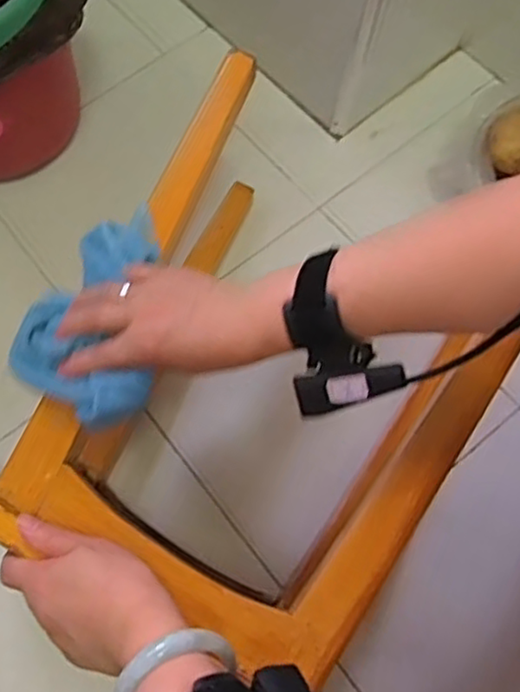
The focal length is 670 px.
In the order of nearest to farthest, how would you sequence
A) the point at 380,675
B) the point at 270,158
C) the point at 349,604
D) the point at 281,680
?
the point at 281,680
the point at 349,604
the point at 380,675
the point at 270,158

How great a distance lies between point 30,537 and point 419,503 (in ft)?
0.85

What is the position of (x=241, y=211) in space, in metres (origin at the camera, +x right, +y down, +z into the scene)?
(-0.022, -0.150, 0.736)

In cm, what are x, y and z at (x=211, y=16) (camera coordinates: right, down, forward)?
(-6.4, -43.8, 85.3)

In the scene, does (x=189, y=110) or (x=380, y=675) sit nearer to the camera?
(x=380, y=675)

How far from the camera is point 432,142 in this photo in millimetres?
812

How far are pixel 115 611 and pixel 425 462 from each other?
226 mm

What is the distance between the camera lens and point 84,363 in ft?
1.54

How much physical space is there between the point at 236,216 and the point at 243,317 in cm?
33.2

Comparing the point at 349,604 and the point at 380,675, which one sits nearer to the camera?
the point at 349,604

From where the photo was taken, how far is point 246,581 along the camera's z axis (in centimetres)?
64.1

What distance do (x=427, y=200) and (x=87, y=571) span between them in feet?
1.88

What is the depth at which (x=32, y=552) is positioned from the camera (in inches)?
17.23

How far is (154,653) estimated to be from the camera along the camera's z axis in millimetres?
365

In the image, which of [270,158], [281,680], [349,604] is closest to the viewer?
[281,680]

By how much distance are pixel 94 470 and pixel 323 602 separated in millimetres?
249

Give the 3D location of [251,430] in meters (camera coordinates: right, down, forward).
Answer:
(-0.011, 0.082, 0.675)

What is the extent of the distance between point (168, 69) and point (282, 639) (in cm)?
66.4

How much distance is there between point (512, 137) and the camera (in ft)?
2.33

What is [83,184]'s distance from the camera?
0.79m

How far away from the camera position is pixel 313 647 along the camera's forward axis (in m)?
0.46

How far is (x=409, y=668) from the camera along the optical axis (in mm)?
643

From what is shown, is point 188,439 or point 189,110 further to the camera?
point 189,110
